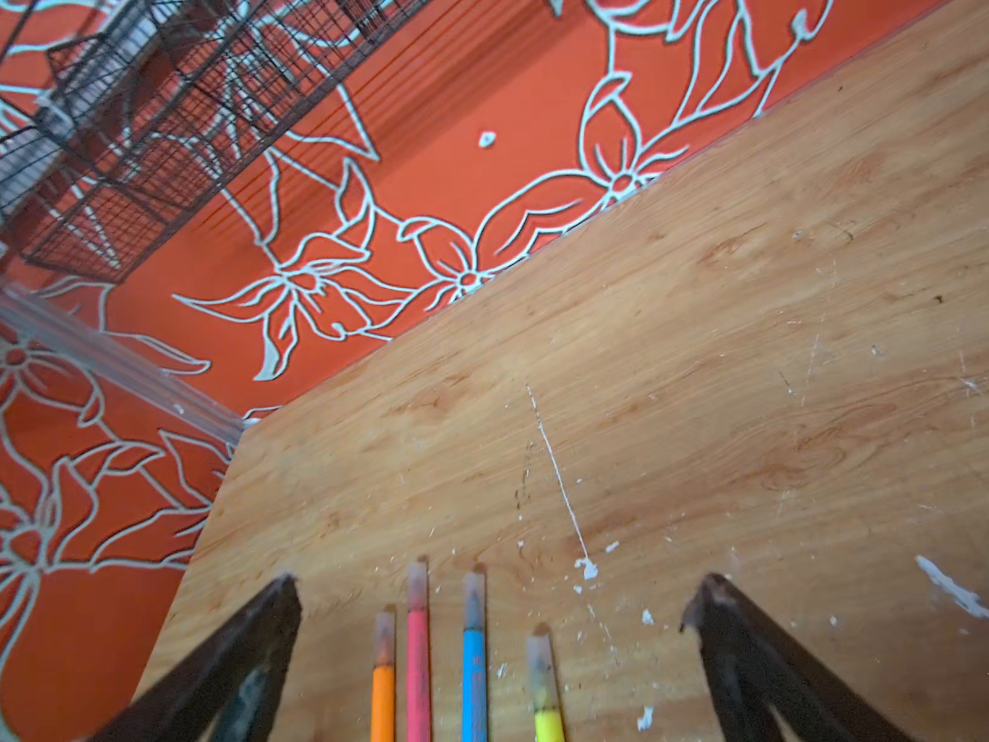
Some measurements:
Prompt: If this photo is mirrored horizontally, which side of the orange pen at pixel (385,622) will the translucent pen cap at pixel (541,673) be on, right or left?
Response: left

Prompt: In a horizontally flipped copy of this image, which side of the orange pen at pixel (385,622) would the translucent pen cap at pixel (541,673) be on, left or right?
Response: left

